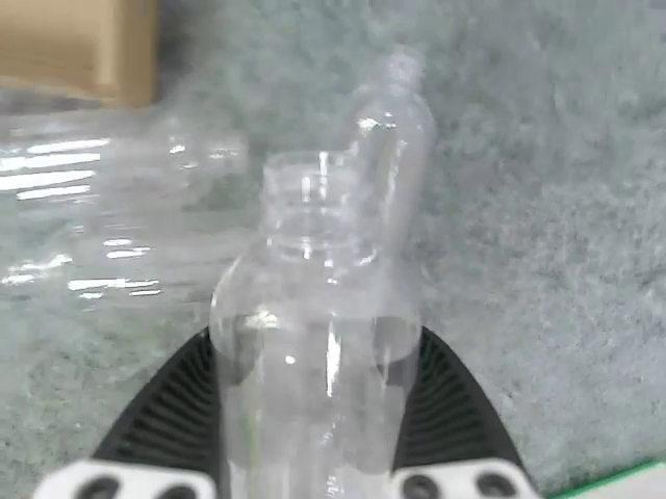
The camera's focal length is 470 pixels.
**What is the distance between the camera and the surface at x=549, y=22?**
224 millimeters.

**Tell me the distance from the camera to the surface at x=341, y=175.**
209 millimeters.

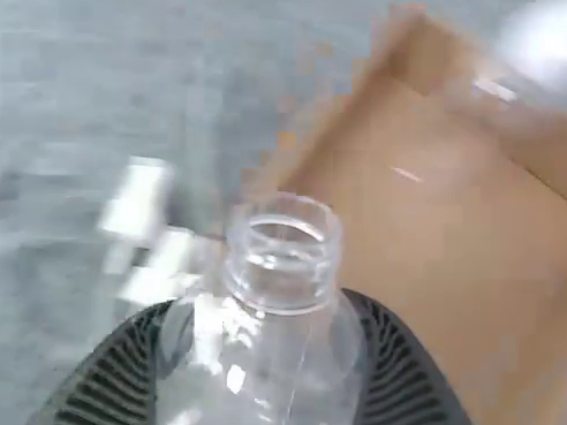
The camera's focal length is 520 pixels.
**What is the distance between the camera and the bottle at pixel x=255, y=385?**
106 millimeters.

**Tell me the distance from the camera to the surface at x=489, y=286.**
348 millimeters.

